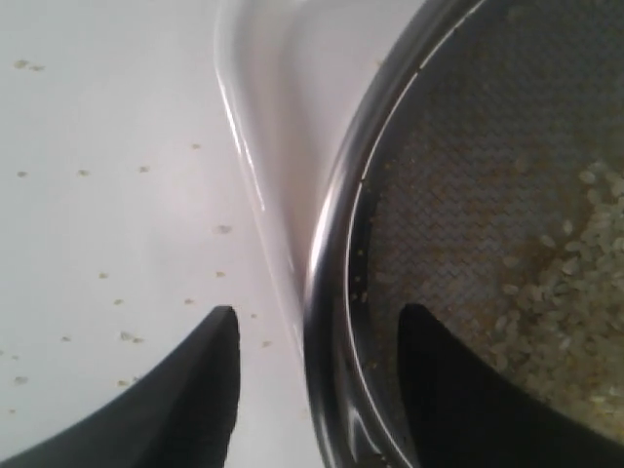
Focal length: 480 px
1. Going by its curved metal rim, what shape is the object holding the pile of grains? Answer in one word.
Round
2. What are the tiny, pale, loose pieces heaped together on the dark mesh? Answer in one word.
Grains
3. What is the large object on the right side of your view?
It is a mesh sieve with a shiny metal rim.
4. Could you estimate how much farther the grains at 580,293 is from the camera than point 519,426 in mm?
70 millimeters
